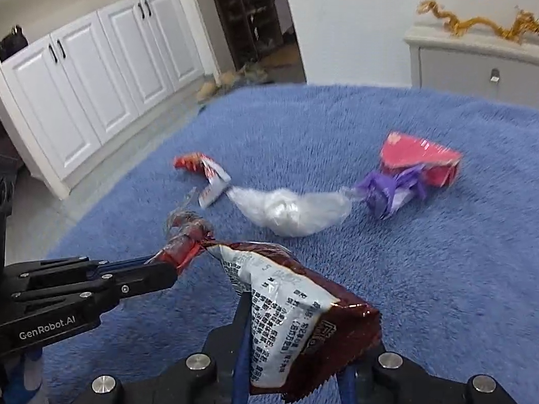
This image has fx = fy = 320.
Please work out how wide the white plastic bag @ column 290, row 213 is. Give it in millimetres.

36 mm

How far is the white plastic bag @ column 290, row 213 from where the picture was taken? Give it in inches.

9.3 in

